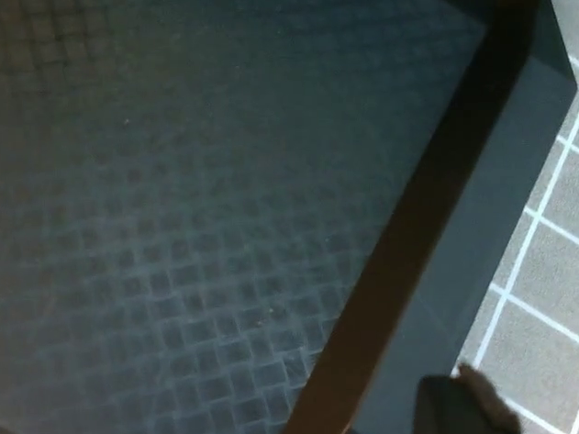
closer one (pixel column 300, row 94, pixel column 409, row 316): pixel column 409, row 316
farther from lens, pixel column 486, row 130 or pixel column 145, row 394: pixel column 486, row 130
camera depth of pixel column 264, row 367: 12.2 inches
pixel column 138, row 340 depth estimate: 11.7 inches
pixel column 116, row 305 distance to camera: 11.8 inches
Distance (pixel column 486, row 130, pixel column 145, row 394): 6.6 inches
